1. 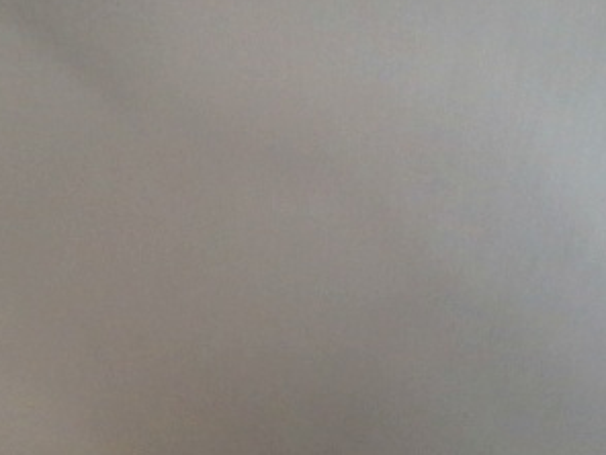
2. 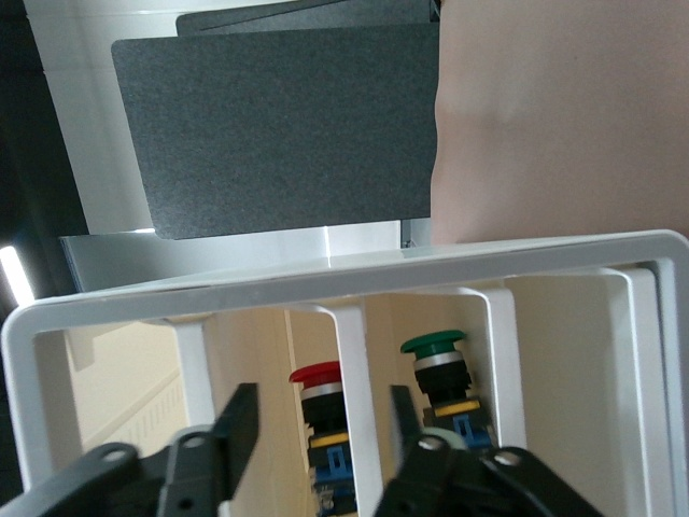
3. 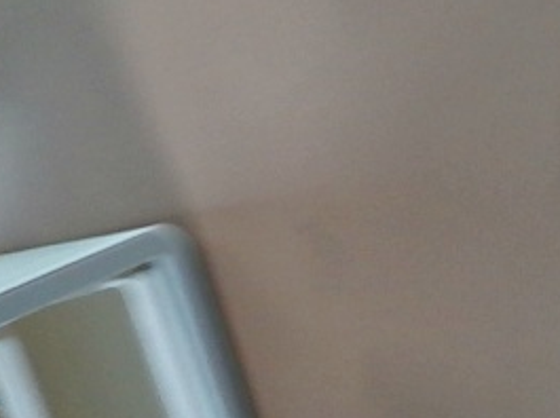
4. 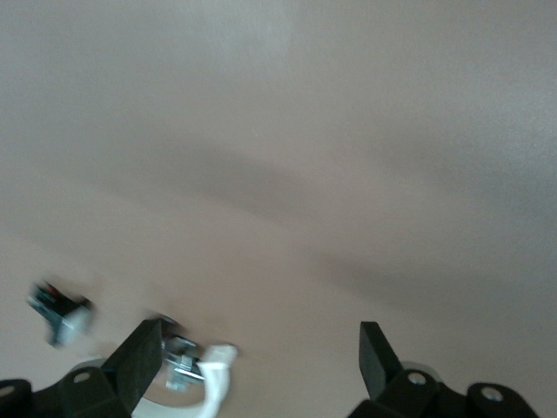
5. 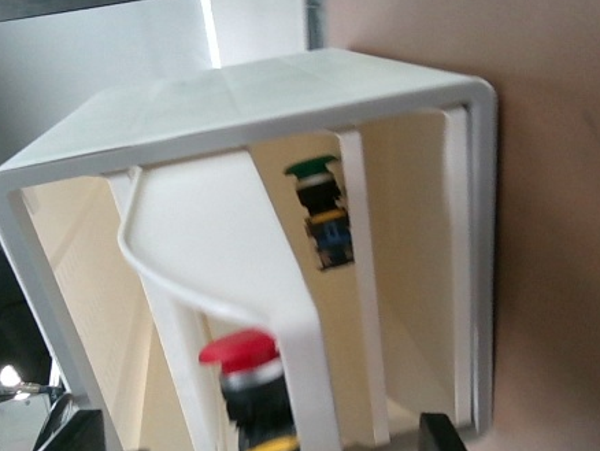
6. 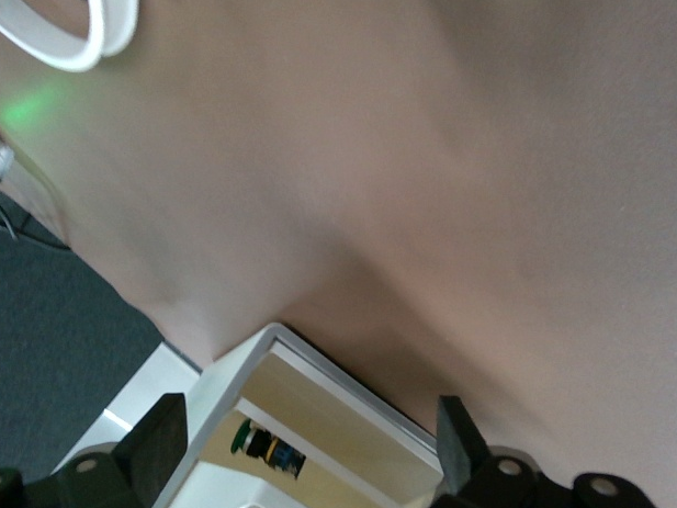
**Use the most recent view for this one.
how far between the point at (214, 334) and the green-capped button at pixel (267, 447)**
22.0 cm.

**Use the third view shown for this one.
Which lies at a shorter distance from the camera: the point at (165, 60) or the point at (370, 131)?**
The point at (370, 131).

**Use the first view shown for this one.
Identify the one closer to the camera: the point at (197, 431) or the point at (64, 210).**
The point at (64, 210).

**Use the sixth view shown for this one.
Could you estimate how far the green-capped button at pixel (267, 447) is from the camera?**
44.0 cm.

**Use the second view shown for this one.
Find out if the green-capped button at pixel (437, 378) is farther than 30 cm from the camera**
No.

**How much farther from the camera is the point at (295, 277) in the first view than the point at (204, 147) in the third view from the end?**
11.1 cm.

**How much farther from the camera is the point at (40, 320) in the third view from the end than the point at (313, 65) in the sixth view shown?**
19.1 cm.

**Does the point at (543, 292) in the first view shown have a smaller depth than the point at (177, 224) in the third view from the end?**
No.

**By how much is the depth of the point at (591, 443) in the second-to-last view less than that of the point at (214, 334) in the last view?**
33.1 cm.

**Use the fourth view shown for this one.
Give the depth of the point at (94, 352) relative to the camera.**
39.0 cm.

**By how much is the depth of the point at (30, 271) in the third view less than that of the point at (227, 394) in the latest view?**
7.0 cm.

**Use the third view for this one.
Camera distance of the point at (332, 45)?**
24.4 cm.

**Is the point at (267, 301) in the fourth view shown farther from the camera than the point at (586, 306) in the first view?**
No.

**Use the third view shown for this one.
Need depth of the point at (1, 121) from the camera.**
46.6 cm.

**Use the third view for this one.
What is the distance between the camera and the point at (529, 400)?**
23.1 cm.

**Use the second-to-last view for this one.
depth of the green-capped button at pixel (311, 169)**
36.5 cm.

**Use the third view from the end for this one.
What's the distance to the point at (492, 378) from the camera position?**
27.9 cm.

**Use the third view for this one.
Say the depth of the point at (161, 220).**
35.6 cm.

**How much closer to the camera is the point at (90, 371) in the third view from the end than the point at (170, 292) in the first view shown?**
26.6 cm.

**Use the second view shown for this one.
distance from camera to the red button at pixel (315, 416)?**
22.8 cm.

